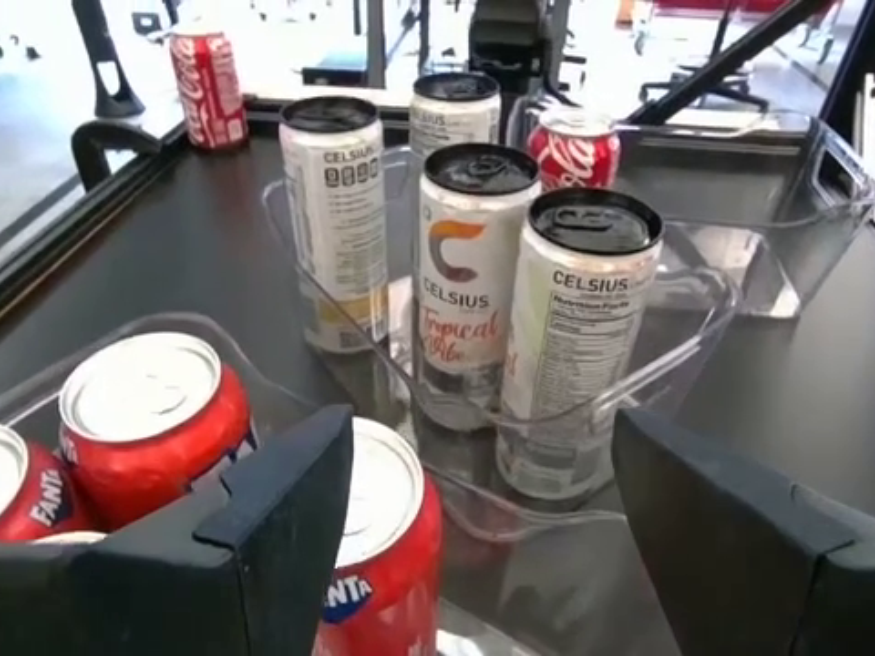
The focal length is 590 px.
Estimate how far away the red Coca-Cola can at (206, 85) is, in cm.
64.9
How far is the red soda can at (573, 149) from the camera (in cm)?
40.4
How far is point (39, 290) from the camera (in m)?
0.473
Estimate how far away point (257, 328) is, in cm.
43.8
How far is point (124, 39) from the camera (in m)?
3.825
